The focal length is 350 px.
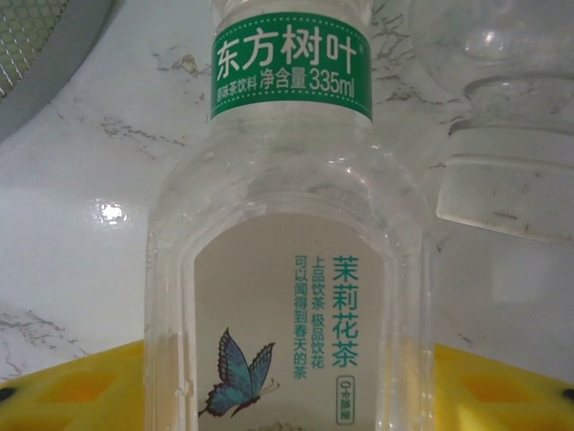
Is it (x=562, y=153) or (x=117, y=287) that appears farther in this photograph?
(x=117, y=287)

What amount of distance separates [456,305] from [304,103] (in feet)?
0.271

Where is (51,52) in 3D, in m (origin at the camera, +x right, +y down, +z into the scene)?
(-0.072, -0.051, 0.108)

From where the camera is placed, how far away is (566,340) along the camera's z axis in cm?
11.1

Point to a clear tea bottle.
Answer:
(291, 224)

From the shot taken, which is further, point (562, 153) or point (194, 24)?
point (194, 24)

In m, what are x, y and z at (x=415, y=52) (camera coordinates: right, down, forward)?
(0.041, -0.052, 0.110)

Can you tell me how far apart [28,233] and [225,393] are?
0.106m

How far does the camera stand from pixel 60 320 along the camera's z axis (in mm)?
126

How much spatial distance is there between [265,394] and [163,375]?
0.021 metres

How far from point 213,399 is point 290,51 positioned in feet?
0.236

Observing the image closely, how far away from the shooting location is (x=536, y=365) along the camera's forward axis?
0.112m

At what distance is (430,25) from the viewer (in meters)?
0.109

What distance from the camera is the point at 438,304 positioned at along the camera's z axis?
0.374 feet

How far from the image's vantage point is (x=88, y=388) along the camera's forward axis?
0.235 ft

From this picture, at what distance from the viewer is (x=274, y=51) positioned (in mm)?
77

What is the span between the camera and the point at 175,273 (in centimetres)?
6.6
